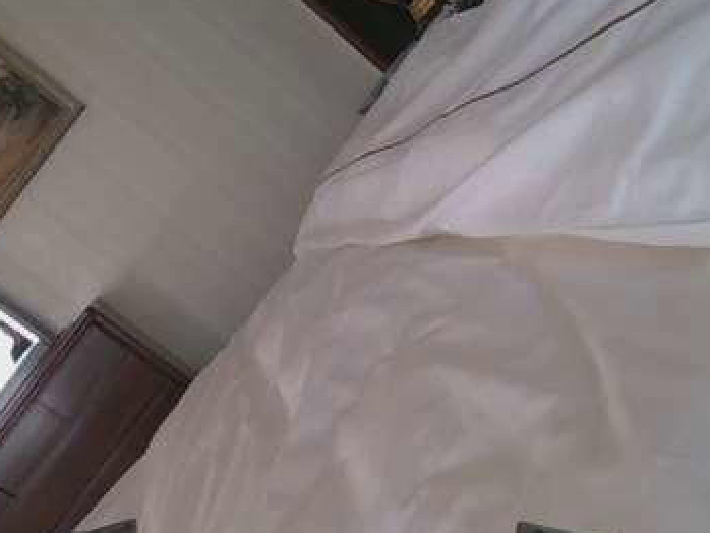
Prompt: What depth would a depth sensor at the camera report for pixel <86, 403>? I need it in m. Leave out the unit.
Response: 2.863

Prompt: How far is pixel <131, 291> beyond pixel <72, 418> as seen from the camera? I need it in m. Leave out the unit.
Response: 0.499

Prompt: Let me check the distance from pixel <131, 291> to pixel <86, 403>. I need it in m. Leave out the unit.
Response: 0.631

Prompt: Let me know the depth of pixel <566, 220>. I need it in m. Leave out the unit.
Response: 0.586

